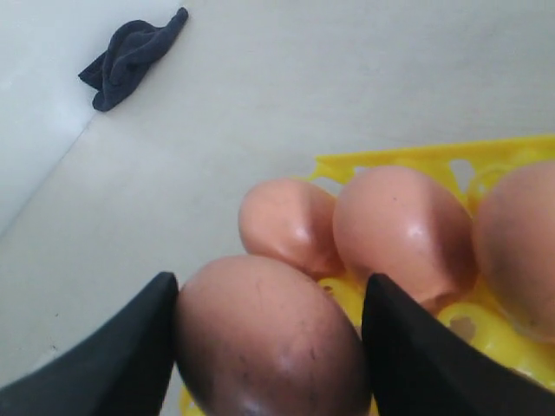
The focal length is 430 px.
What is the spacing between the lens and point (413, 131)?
0.238 metres

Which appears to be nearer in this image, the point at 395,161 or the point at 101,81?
the point at 395,161

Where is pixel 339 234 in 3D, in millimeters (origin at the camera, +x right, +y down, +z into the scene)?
(21, 14, 139)

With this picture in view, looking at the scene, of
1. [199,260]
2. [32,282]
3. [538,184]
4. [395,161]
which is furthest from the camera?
[32,282]

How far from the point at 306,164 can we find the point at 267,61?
6.61 inches

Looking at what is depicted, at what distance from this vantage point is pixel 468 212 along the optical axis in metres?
0.137

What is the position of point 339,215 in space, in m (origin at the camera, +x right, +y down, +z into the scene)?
(0.021, 0.008, 0.139)

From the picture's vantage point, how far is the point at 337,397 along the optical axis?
8.6 cm

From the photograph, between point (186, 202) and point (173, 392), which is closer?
point (173, 392)

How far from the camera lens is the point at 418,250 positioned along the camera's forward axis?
12.7cm

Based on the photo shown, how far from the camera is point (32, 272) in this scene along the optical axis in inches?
19.72

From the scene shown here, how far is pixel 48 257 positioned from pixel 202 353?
1.553 feet

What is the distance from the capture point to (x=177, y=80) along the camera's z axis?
0.557 meters

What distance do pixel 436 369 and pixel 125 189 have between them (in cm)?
43.5

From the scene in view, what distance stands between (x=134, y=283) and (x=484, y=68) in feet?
0.937

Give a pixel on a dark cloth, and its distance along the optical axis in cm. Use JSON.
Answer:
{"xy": [130, 56], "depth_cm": 63.4}

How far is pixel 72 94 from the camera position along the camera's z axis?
2.296 ft

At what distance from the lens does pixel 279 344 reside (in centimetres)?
8.6
